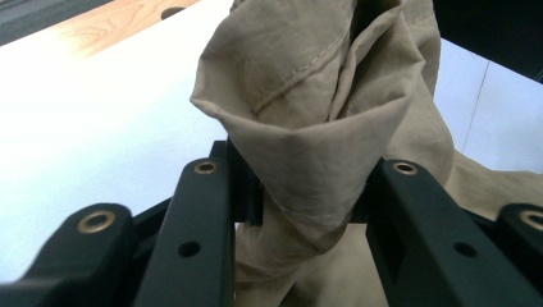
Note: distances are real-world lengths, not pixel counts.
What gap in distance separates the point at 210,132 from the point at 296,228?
0.202 metres

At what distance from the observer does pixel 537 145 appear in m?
0.344

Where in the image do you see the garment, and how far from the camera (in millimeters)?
[320,128], 65 millimeters

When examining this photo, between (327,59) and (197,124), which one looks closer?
(327,59)

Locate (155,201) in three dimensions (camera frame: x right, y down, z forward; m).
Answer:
(-0.094, 0.039, 0.225)

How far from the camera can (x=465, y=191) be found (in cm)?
26.4

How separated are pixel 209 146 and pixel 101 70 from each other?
0.146 meters

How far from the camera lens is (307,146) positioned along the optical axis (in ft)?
0.217

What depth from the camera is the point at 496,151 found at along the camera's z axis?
0.327m

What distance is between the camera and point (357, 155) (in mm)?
71

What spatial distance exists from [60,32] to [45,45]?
2.8 centimetres

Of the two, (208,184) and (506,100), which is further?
(506,100)

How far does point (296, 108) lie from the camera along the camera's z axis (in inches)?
3.43

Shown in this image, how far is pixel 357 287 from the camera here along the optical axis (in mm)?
189

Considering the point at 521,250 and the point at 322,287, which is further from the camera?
the point at 322,287

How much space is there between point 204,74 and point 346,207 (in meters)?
0.060

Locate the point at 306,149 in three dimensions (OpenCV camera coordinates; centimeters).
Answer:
(0.8, -0.1, 6.7)

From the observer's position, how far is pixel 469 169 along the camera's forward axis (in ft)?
0.901
